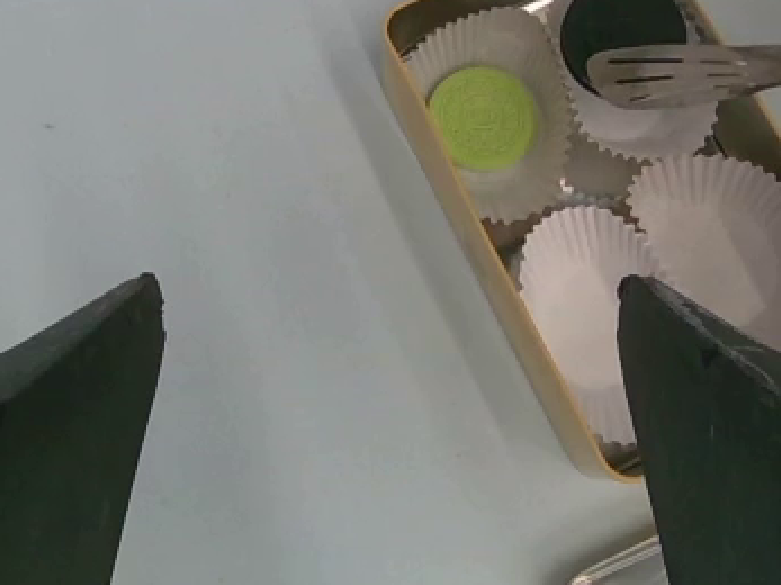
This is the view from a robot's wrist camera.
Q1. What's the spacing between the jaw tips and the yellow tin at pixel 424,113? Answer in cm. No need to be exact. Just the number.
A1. 19

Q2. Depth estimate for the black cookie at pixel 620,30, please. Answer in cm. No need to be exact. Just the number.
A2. 33

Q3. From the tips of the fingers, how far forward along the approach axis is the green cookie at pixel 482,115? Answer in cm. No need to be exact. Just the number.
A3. 17

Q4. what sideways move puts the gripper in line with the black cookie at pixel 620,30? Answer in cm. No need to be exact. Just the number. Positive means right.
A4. 9

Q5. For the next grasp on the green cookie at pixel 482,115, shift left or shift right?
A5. right

